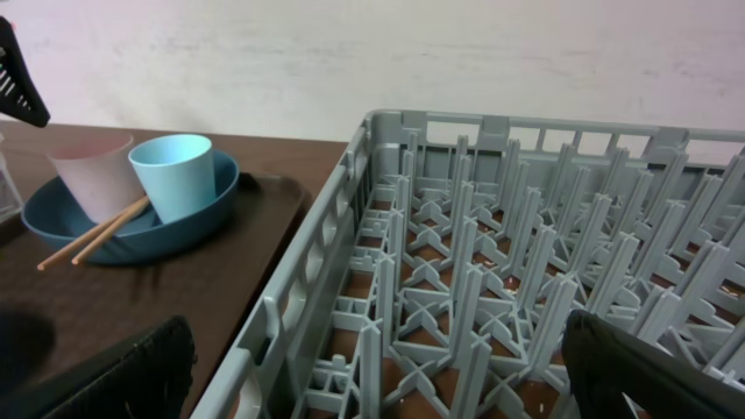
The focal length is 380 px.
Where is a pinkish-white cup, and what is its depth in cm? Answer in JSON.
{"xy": [91, 163], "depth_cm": 36.0}
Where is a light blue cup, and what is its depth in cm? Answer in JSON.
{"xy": [169, 151], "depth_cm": 39.9}
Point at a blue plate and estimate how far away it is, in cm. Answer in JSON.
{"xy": [148, 239], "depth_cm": 33.3}
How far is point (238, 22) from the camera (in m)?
0.56
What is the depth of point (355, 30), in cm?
53.9
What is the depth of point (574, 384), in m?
0.08
